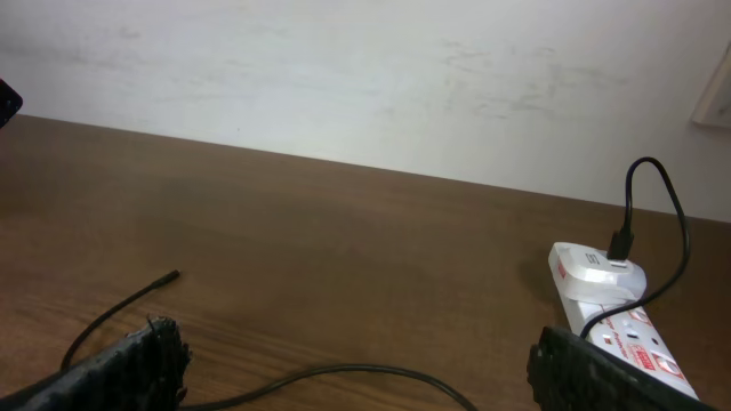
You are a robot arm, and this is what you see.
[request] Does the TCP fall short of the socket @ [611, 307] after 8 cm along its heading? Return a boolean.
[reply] True
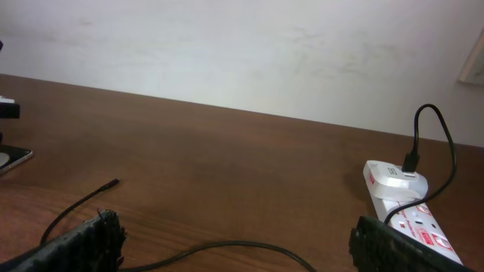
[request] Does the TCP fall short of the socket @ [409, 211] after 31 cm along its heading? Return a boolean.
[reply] False
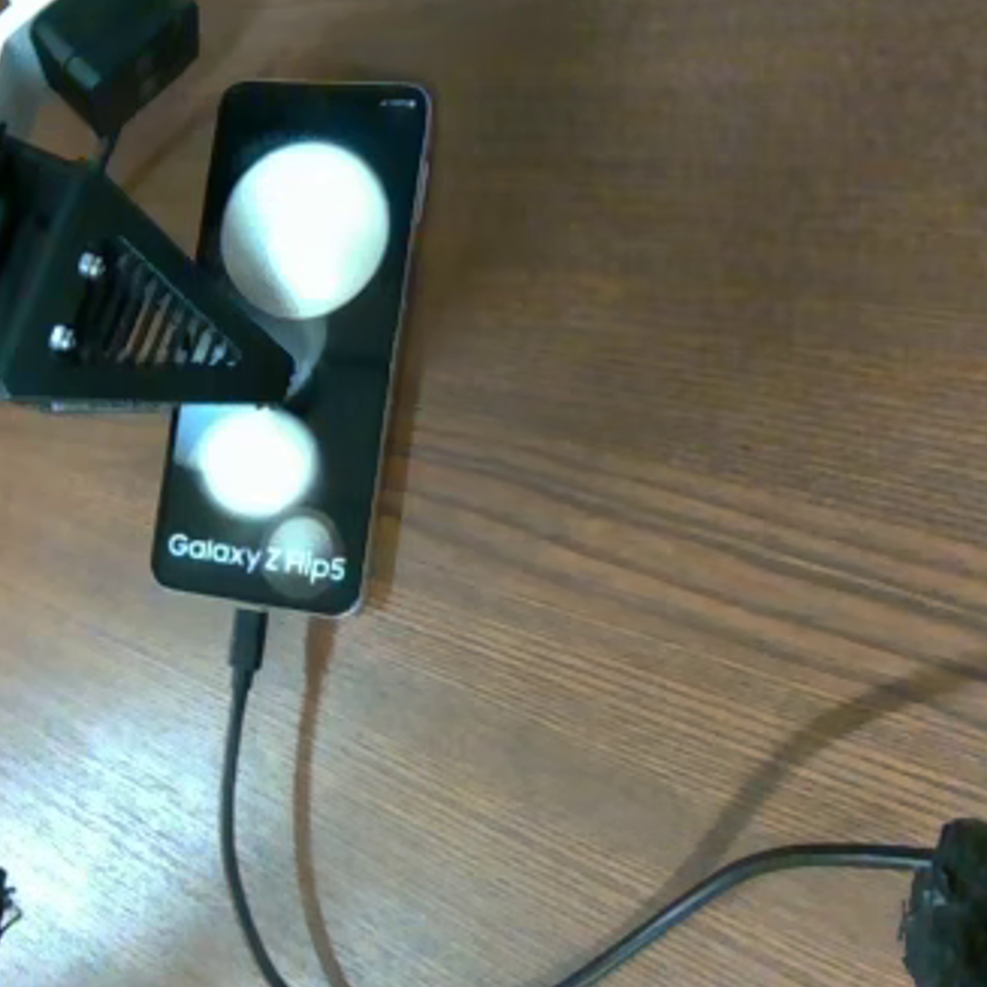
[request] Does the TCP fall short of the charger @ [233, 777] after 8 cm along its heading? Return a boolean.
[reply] True
